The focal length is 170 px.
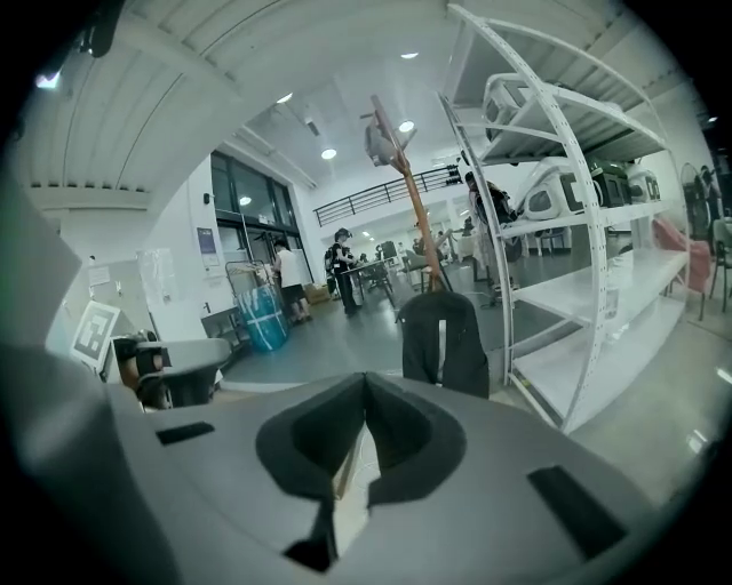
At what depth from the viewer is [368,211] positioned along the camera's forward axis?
19.139 feet

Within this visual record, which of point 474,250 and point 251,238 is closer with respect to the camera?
point 474,250

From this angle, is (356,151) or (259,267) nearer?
(259,267)

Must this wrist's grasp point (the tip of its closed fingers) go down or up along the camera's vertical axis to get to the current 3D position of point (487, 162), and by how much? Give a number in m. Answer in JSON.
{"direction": "up", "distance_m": 0.744}

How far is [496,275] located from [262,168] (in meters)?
5.944

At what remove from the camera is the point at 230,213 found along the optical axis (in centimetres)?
296.7

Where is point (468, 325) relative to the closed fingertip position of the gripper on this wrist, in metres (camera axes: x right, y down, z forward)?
(0.308, 0.052, 0.351)

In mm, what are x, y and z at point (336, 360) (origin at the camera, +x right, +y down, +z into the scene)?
(-270, 668, 1534)

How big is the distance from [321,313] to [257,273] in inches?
65.13

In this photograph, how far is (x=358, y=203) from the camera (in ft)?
19.246

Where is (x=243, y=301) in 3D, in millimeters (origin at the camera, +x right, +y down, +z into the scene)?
(-1653, 160, 2041)

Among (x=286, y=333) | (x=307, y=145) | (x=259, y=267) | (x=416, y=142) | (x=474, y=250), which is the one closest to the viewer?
(x=474, y=250)

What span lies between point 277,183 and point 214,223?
3.375 meters

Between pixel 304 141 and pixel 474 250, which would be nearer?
pixel 474 250

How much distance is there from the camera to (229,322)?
7.508ft

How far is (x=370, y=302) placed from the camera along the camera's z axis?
3430 millimetres

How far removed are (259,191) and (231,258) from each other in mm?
2516

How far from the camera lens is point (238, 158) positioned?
3179 mm

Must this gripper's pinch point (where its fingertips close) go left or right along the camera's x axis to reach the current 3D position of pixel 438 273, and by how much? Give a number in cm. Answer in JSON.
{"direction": "right", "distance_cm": 26.8}

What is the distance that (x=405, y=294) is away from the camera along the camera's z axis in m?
3.121

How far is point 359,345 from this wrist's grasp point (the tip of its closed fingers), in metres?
1.693

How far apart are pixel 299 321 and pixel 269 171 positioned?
4.466 metres

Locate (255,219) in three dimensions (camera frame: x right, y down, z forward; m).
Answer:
(-2.686, -1.694, 3.634)

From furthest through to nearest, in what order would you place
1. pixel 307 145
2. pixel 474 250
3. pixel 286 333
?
pixel 307 145
pixel 286 333
pixel 474 250

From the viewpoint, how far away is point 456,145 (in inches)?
180.67

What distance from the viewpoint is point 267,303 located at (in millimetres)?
2200

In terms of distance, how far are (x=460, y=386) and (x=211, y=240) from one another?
3.526m
